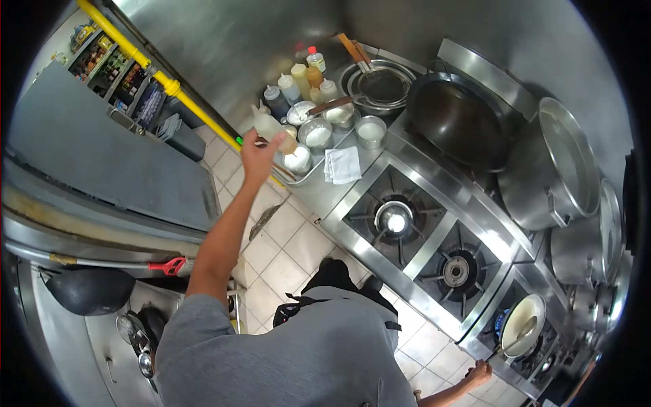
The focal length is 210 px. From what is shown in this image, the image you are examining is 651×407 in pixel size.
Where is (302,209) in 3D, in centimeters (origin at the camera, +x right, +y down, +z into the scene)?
(-14.6, 5.7, 161.8)

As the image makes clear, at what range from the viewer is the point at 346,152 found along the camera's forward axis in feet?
2.692

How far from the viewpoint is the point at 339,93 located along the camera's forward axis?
806 mm

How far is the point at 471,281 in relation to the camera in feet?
2.178

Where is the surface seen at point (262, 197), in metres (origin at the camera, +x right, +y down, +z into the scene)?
(-0.489, -0.038, 1.700)

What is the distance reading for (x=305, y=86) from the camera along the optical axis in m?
0.804

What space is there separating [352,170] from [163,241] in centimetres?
114.6

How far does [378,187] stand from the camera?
31.42 inches

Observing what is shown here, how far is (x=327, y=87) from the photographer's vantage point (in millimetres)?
780

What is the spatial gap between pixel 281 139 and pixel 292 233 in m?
1.209

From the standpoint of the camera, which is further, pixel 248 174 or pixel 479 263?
pixel 479 263

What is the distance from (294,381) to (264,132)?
459 millimetres

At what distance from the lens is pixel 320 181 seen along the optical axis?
0.840 metres

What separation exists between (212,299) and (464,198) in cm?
87.6

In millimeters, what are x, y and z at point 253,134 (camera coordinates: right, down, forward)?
(-160, -160, 457)

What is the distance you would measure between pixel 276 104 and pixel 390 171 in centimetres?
54.7

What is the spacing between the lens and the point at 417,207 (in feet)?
2.466

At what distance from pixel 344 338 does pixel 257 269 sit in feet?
4.820

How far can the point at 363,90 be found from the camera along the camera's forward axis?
82.4cm
